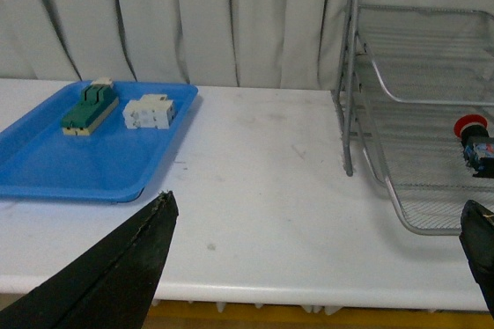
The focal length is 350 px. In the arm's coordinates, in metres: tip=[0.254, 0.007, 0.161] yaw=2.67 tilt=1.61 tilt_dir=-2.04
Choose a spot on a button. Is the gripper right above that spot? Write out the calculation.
Button: pixel (481, 145)
Where the gripper would land: below the picture
Error right in the picture ≈ 0.213 m
Error up in the picture ≈ 0.243 m
Picture right, in the arm's axes = (cos(yaw), sin(yaw)) = (cos(2.67), sin(2.67)) = (-0.891, 0.454)
Picture up, in the arm's axes = (-sin(yaw), cos(yaw)) = (-0.454, -0.891)
Move = error right × picture right + error up × picture up = 0.213 × (-0.891, 0.454) + 0.243 × (-0.454, -0.891) = (-0.300, -0.120) m
Target = tip + move = (0.254, 0.007) + (-0.300, -0.120) = (-0.046, -0.113) m
Length of the move = √((-0.300)² + (-0.120)²) = 0.323 m
Lined up (within 0.02 m)? 0.323 ≥ 0.02, so no
